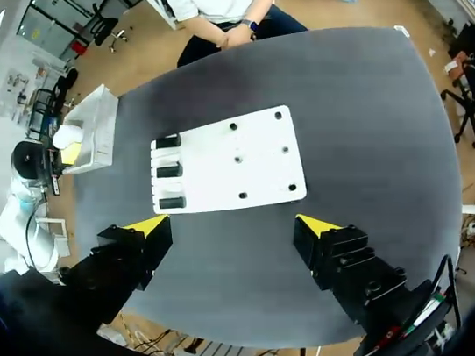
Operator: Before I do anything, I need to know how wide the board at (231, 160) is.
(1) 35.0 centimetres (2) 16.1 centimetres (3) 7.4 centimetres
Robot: 2
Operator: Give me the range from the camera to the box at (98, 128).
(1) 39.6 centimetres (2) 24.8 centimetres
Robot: 1
